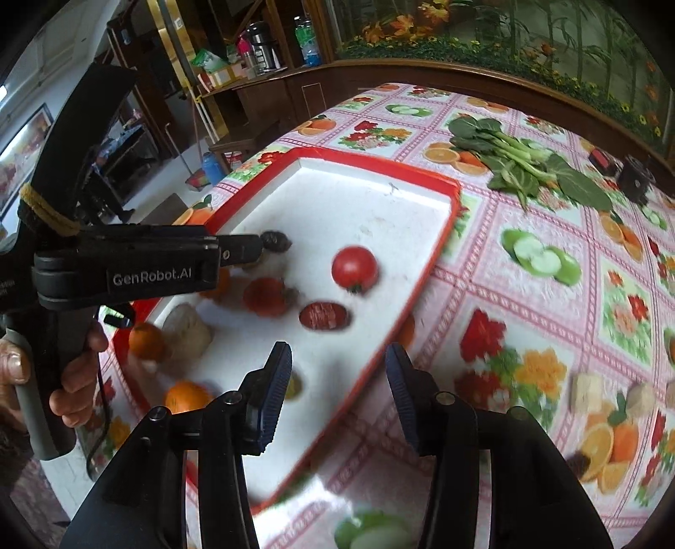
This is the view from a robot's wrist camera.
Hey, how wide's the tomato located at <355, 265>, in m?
Best guess: 0.031 m.
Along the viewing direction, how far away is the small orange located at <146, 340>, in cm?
16.8 cm, roughly.
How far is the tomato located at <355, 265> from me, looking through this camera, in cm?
17.1 cm or so.
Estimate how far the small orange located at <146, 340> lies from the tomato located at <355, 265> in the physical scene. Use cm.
That's roughly 17.7 cm.
